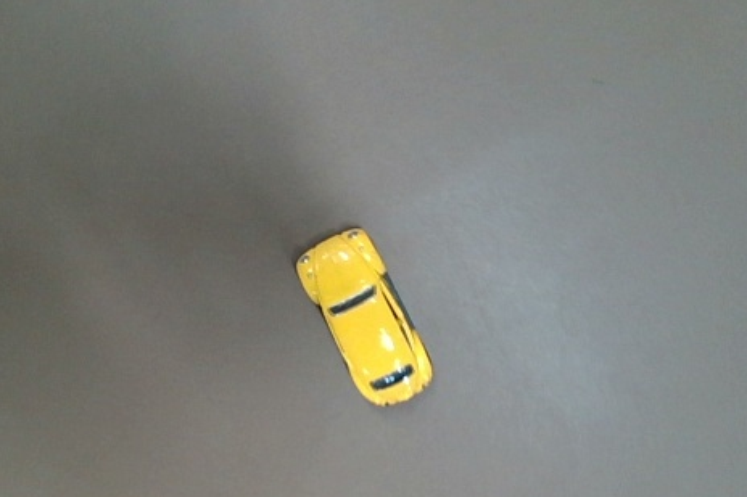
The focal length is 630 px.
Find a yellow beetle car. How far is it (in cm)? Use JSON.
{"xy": [342, 271], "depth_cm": 33.9}
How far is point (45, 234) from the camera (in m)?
0.378
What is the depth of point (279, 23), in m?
0.348
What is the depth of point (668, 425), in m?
0.376
